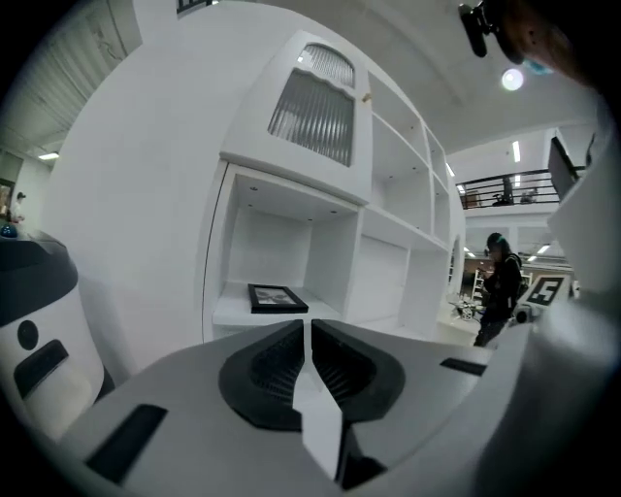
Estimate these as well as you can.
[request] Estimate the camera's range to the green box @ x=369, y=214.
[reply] I'd need a view that shows the green box, and this one doesn't.
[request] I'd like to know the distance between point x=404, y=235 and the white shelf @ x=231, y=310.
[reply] 567 millimetres
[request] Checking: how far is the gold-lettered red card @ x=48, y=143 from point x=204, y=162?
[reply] I'd need a view that shows the gold-lettered red card, and this one doesn't.
